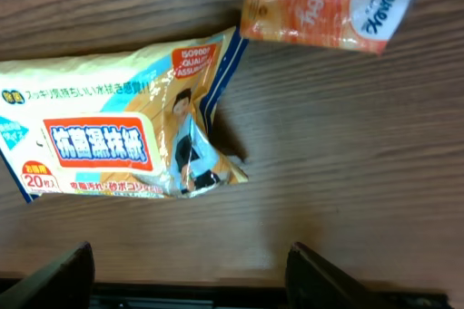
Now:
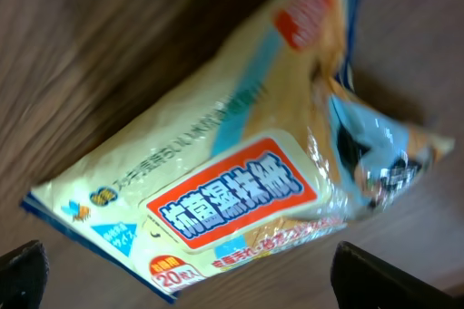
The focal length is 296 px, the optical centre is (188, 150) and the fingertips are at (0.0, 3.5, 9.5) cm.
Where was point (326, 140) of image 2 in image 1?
[171, 138]
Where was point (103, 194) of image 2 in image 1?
[14, 95]
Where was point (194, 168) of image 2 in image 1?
[87, 112]
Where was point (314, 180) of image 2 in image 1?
[155, 159]
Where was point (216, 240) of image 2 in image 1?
[80, 168]
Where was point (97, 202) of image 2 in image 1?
[6, 98]
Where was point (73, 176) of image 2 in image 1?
out of view
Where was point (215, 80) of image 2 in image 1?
[125, 65]
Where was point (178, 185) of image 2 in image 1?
[72, 117]
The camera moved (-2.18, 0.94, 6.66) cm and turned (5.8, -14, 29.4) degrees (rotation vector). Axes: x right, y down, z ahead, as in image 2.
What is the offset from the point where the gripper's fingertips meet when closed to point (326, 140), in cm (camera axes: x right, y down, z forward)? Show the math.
In image 1: (171, 138)
Lens distortion: small
Without the rotation = (171, 138) rotated by (-5.8, 14, -29.4) degrees = (245, 158)
Shift in x = 245 - 326 = -81 px
Pixels from centre = 245 - 188 = 57 px
Depth = (focal length × move right - pixels from centre × move ahead) / shift = (296 × (-2.18) - 57 × 6.66) / (-81) = (-645.28 - 379.62) / (-81) = -1024.9 / (-81) = 12.7 cm
Right of the camera = (x - centre x) × depth / focal length = (326 - 188) × 12.7 / 296 = 5.9 cm
Down from the camera = (y - centre y) × depth / focal length = (140 - 150) × 12.7 / 296 = -0.4 cm
Offset = (right, down, depth) - fingertips = (5.9, -0.4, 12.7) - (0.0, 3.5, 9.5) = (5.9, -3.9, 3.2) cm
Between the fingers? no
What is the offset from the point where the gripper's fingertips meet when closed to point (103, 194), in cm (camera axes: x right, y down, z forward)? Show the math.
In image 1: (14, 95)
Lens distortion: small
Without the rotation = (14, 95) rotated by (-5.8, 14, -29.4) degrees = (101, 194)
Shift in x = 101 - 103 = -2 px, too small to triangulate
Estimated depth ≈ 16.7 cm
Right of the camera = (x - centre x) × depth / focal length = (103 - 188) × 16.7 / 296 = -4.8 cm
Down from the camera = (y - centre y) × depth / focal length = (194 - 150) × 16.7 / 296 = 2.5 cm
Offset = (right, down, depth) - fingertips = (-4.8, 2.5, 16.7) - (0.0, 3.5, 9.5) = (-4.8, -1.0, 7.2) cm
Between the fingers? no
